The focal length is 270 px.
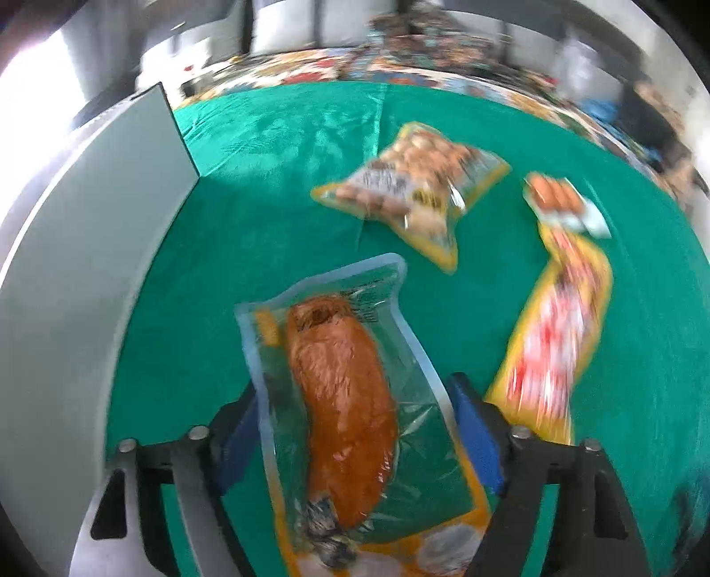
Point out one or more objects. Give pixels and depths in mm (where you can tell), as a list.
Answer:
- clear vacuum pouch (355,399)
- green cloth (275,147): 192 mm
- yellow-edged bag (412,190): 133 mm
- grey panel (84,248)

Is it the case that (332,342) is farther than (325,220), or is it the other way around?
(325,220)

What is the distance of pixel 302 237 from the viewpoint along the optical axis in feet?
0.484

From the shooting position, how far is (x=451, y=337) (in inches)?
4.79

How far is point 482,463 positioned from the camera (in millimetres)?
71

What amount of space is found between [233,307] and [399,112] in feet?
0.787

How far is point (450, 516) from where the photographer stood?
0.085 meters

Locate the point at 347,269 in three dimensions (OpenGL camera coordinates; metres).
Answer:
(-0.006, 0.019, -0.137)

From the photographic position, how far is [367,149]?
0.613ft

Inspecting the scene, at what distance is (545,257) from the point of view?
0.143 metres

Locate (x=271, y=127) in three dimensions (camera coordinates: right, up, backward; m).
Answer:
(-0.083, 0.170, -0.210)

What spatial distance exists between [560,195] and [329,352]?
0.191 meters

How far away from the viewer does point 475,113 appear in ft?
0.759

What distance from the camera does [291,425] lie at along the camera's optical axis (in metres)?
0.101

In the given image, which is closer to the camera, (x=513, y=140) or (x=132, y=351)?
(x=132, y=351)

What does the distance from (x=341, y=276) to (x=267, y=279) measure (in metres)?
0.039

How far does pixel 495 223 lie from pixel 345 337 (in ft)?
0.406

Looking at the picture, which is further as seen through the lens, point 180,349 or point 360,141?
point 360,141
